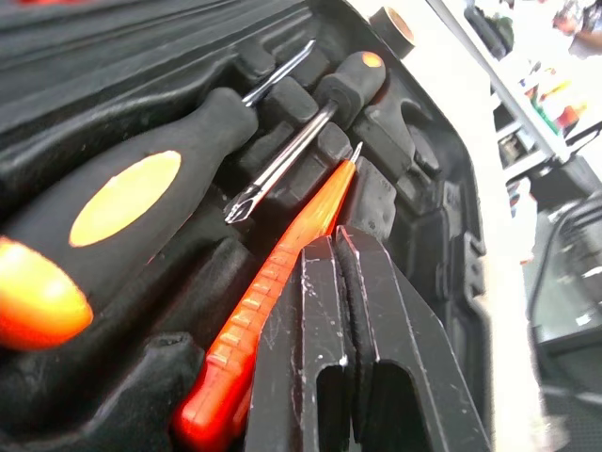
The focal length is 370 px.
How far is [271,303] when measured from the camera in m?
0.084

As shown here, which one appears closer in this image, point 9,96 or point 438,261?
point 9,96

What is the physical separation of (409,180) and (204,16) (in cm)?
11.9

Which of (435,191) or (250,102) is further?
(435,191)

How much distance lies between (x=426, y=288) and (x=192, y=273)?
101 millimetres

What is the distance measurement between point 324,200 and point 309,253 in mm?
37

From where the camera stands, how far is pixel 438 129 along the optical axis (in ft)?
0.716

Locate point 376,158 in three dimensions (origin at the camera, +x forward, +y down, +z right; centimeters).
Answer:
(16.3, -3.1, 3.2)

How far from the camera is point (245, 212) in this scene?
0.104m

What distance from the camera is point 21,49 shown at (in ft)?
0.229

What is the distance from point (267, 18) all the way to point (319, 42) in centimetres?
4.4

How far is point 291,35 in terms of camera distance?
15.4 cm

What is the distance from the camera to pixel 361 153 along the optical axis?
0.528ft

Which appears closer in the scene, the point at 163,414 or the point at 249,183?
the point at 163,414

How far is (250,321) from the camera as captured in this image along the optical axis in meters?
0.081

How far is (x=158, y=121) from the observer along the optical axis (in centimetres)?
9.0

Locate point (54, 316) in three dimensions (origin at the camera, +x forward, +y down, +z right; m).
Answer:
(0.054, 0.013, -0.037)
